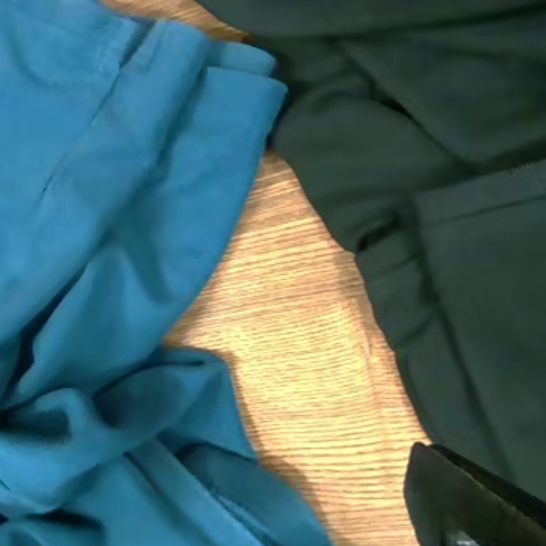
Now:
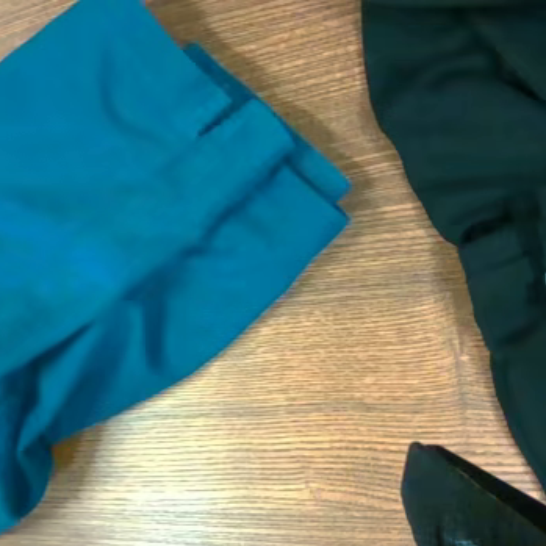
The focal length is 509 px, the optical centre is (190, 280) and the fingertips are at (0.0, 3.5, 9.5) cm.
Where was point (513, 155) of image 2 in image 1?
[393, 167]
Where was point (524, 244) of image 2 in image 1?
[411, 248]
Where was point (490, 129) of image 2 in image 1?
[370, 144]
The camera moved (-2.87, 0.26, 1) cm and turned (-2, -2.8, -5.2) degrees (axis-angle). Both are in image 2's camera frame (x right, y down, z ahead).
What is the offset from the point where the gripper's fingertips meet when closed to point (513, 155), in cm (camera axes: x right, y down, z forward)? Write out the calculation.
Same point in image 1: (393, 167)
Lens distortion: small
With the camera's turn undone = (393, 167) rotated by (2, 2.8, 5.2) degrees = (435, 166)
Parallax in x = 435 − 513 = -78 px
Pixels from centre = 435 − 190 = 245 px
Depth = (focal length × move right − pixels from centre × move ahead) ÷ parallax = (509 × (-2.87) − 245 × 1) ÷ (-78) = (-1460.83 − 245) ÷ (-78) = -1705.83 ÷ (-78) = 21.9 cm
Right of the camera ≈ 14.1 cm
Down from the camera ≈ -5.4 cm
Offset = (right, down, depth) − fingertips = (14.1, -5.4, 21.9) − (0.0, 3.5, 9.5) = (14.1, -8.9, 12.4) cm
Is that point where the fingertips would close? no
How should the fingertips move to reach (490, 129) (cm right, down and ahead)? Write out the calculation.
Same point in image 1: (370, 144)
Lens distortion: small
With the camera's turn undone = (370, 144) rotated by (2, 2.8, 5.2) degrees = (413, 141)
Parallax in x = 413 − 490 = -77 px
Pixels from centre = 413 − 190 = 223 px
Depth = (focal length × move right − pixels from centre × move ahead) ÷ parallax = (509 × (-2.87) − 223 × 1) ÷ (-77) = (-1460.83 − 223) ÷ (-77) = -1683.83 ÷ (-77) = 21.9 cm
Right of the camera ≈ 13.1 cm
Down from the camera ≈ -6.5 cm
Offset = (right, down, depth) − fingertips = (13.1, -6.5, 21.9) − (0.0, 3.5, 9.5) = (13.1, -10.0, 12.4) cm
Is that point where the fingertips would close? no
